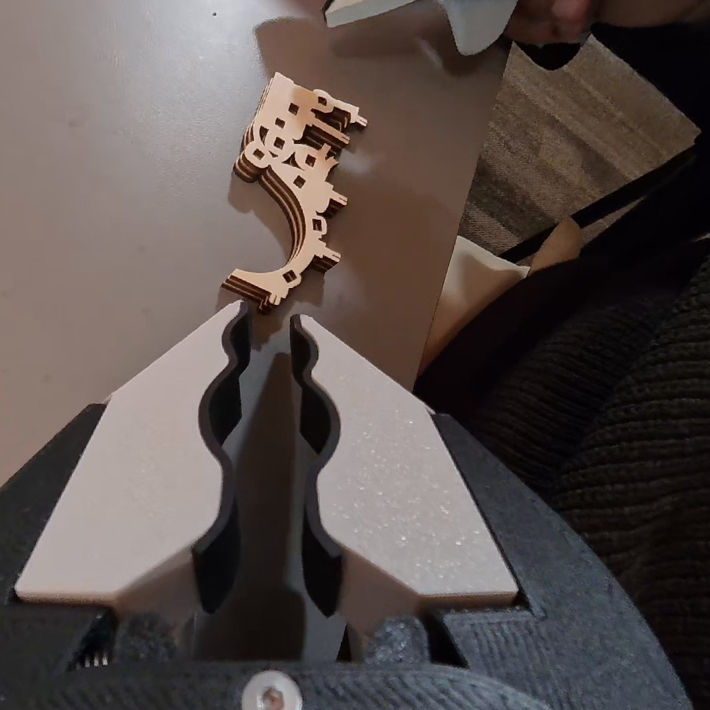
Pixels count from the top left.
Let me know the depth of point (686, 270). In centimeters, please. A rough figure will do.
About 26 centimeters.
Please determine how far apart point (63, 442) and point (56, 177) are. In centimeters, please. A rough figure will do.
About 9 centimeters.
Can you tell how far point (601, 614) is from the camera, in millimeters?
About 67 millimeters.
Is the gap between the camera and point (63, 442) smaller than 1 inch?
No.
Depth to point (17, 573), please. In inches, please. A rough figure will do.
About 2 inches.
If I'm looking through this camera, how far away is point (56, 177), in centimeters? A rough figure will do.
About 13 centimeters.
